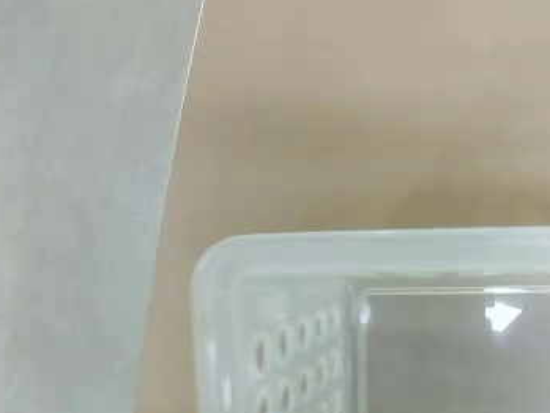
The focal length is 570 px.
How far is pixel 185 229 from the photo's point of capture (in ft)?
0.606

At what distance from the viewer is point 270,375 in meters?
0.122

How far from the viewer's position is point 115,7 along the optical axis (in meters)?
0.895

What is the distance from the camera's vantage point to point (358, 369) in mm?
167

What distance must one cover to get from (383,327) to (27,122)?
893 millimetres

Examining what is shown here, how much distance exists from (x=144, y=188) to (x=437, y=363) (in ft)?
2.406

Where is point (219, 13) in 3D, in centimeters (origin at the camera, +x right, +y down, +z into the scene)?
(-1.9, -6.7, 18.9)

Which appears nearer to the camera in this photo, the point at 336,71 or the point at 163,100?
the point at 336,71

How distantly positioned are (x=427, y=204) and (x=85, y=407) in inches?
32.48

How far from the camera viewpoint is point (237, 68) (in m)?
0.186

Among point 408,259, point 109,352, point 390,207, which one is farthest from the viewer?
point 109,352

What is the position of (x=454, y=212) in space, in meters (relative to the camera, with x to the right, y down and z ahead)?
(0.054, 0.001, 0.167)

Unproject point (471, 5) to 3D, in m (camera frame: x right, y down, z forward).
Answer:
(0.063, -0.067, 0.172)

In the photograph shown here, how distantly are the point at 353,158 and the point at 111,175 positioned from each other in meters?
0.749

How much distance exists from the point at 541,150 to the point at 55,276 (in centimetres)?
84.5

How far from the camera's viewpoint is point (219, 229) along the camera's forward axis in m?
0.182

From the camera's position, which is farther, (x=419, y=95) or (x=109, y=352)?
(x=109, y=352)

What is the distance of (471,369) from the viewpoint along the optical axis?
16.5 centimetres

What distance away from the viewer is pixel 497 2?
17.0 centimetres

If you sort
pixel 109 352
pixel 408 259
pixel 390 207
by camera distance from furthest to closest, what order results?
pixel 109 352 → pixel 390 207 → pixel 408 259

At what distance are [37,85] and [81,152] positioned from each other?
6.22 inches

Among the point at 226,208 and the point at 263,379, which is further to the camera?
the point at 226,208

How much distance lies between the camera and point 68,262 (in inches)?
34.35
